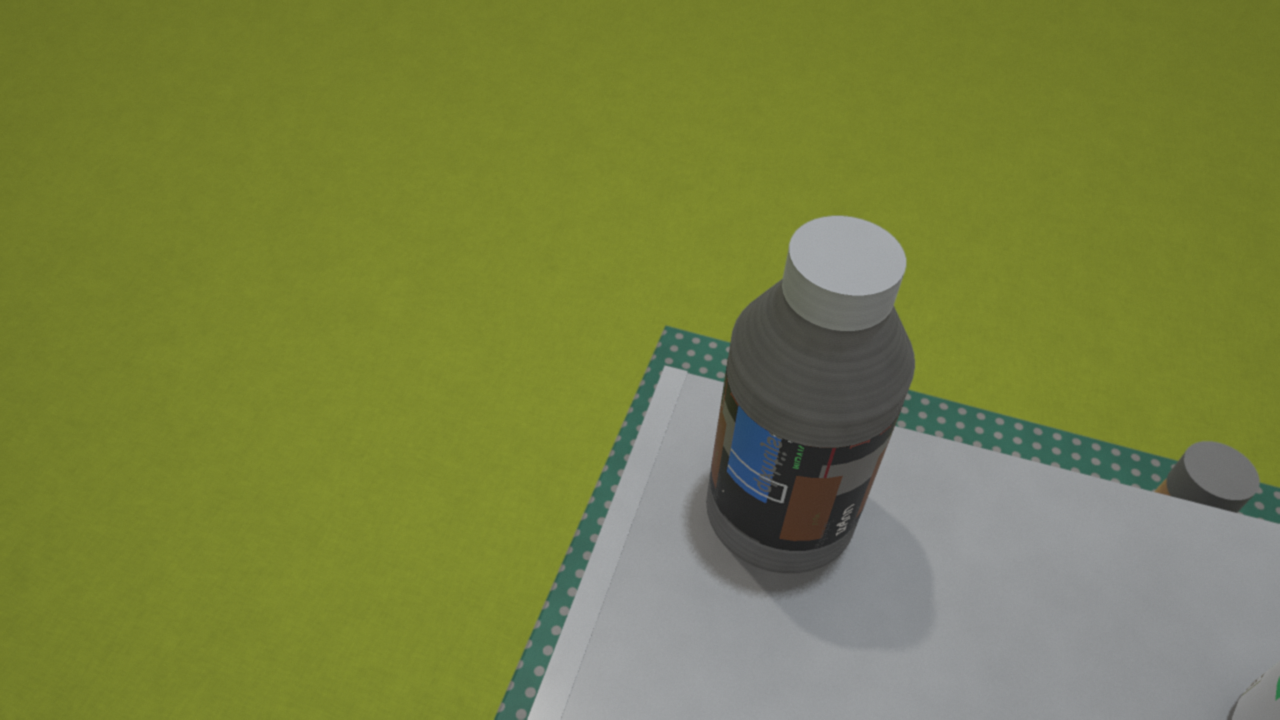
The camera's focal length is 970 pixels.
If I'm looking through this camera, how far away is the bottle seen at (810, 398), in metres?
0.26

Guess how far point (1035, 185) is from the lens. [metres]
1.99

Based on this photo, what's the distance between point (909, 248) and the bottle seen at (810, 398), in metres?
1.67

What's farther from the viewpoint: point (909, 248) or point (1192, 711)?
point (909, 248)

